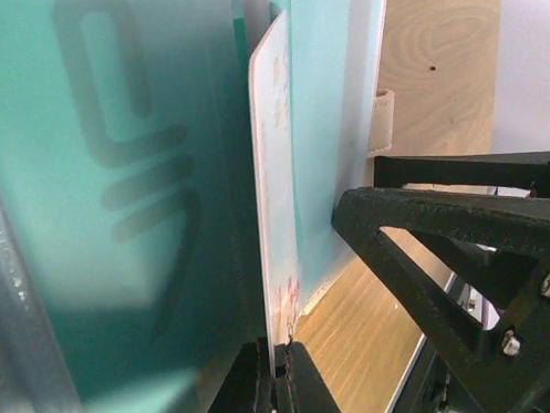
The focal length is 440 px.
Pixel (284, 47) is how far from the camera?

approximately 9.5 centimetres

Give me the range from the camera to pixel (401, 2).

approximately 19.3 centimetres

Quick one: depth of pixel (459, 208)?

approximately 11.7 centimetres

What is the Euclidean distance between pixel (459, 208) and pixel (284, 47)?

approximately 6.3 centimetres

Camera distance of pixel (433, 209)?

approximately 12.2 centimetres

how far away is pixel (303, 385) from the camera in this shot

approximately 7.1 centimetres

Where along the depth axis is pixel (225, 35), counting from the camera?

approximately 8.3 centimetres

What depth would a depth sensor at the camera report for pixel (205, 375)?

approximately 9.6 centimetres

